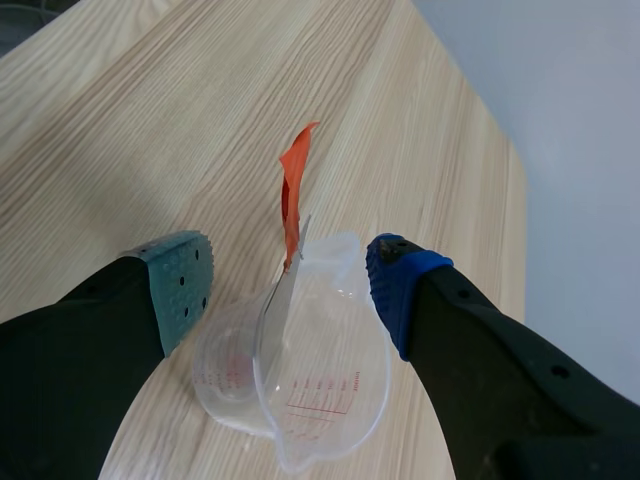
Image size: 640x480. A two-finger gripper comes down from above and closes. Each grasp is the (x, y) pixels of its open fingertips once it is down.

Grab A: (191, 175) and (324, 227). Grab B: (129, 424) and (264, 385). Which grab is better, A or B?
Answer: A

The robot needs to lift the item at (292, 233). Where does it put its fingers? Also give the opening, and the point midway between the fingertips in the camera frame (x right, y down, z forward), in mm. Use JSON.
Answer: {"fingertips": [[182, 197], [324, 222]], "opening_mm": 57, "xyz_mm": [-22, -9, 137]}

